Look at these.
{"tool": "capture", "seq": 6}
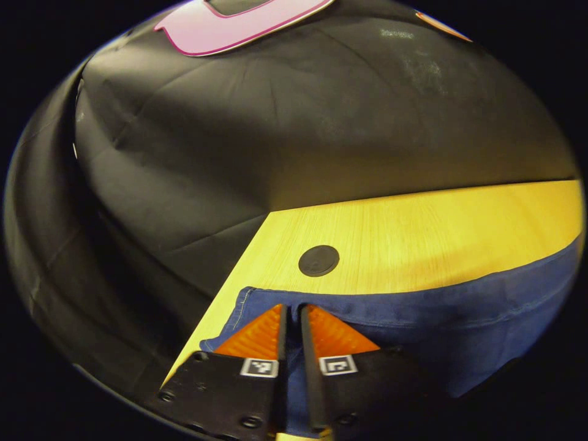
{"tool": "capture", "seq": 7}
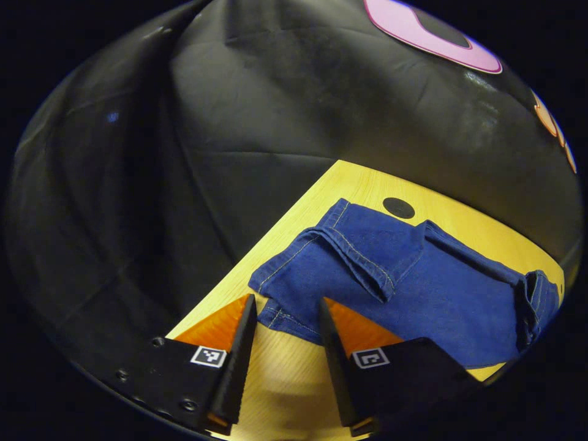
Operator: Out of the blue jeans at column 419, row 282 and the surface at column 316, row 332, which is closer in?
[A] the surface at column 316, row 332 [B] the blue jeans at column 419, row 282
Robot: A
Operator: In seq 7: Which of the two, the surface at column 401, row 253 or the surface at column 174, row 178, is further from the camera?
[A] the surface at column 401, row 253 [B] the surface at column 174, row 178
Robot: B
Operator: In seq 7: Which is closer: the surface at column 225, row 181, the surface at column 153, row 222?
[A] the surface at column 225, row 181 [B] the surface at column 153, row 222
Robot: B
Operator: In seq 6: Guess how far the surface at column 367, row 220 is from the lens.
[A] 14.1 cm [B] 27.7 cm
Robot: B
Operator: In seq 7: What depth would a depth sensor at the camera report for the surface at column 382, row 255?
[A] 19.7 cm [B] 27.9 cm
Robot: A
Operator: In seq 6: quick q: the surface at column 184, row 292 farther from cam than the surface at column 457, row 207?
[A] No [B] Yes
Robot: B
